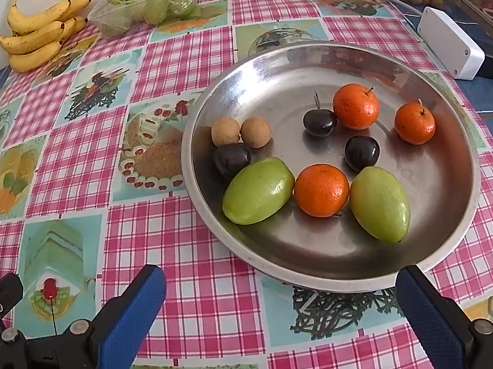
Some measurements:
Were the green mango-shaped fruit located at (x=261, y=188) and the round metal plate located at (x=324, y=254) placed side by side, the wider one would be the round metal plate.
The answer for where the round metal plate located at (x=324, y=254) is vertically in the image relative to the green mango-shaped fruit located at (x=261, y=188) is down.
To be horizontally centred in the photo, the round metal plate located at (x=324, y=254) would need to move left.
